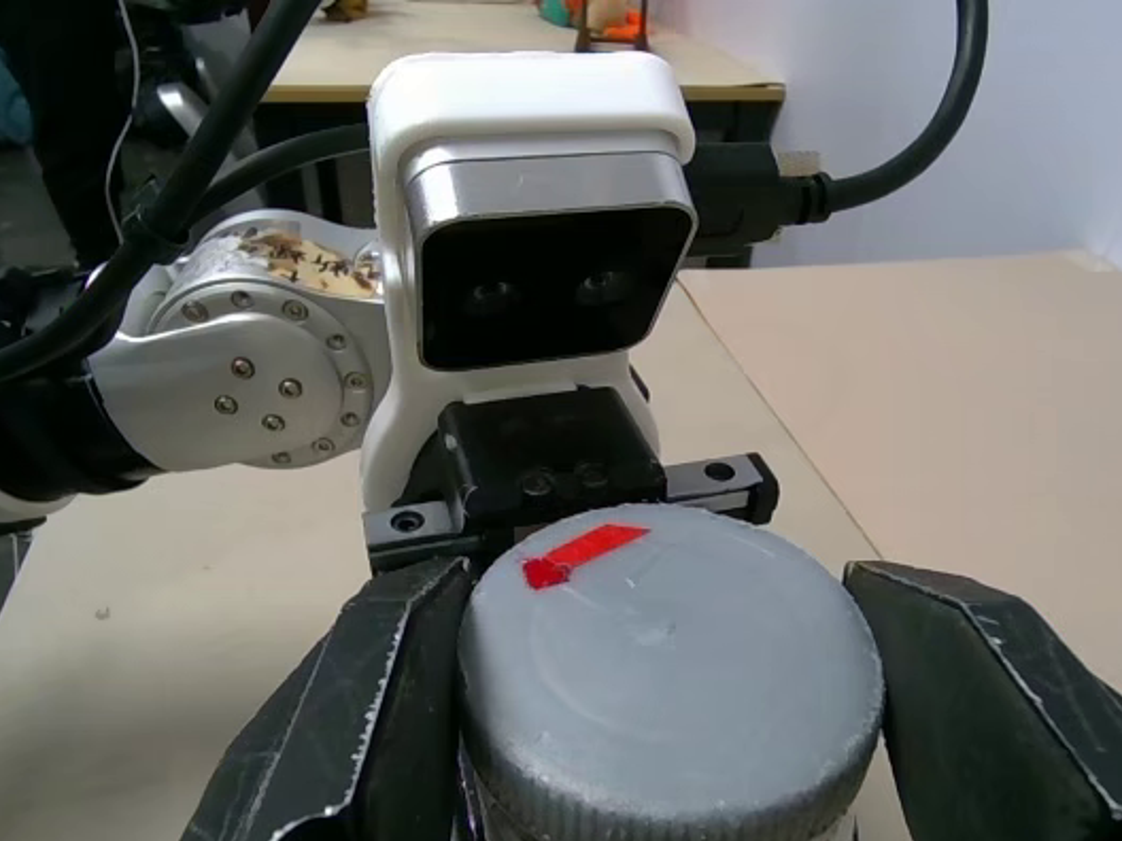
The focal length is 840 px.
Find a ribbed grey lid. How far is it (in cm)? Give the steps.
Position in the image: (676, 701)
Opposite edges: (466, 692), (880, 692)
Size in pixels = 880 − 466 = 414 px
Physical size ≈ 4.3 cm
Depth = focal length × physical size ÷ size in pixels = 840 × 4.3 ÷ 414 = 8.7 cm
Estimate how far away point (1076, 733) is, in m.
0.06
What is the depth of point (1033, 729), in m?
0.07
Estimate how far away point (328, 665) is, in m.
0.07
